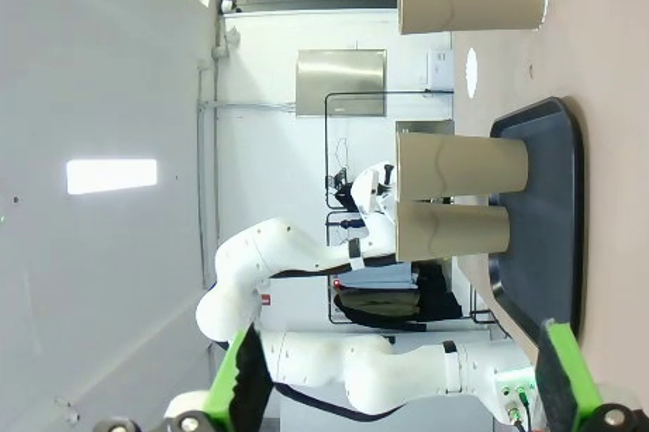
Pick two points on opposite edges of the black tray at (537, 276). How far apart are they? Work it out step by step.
Actual size ≈ 26.1 cm
Opposite edges: (536, 104), (536, 339)
Size in pixels = 339 − 104 = 235 px
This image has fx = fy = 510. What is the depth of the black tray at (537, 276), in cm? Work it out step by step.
Depth = focal length × actual size ÷ size in pixels = 510 × 26.1 ÷ 235 = 56.6 cm
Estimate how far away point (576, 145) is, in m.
0.429
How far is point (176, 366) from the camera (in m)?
3.438
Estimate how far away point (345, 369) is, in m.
0.975
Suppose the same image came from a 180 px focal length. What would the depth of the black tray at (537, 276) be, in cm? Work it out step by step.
Depth = focal length × actual size ÷ size in pixels = 180 × 26.1 ÷ 235 = 20.0 cm
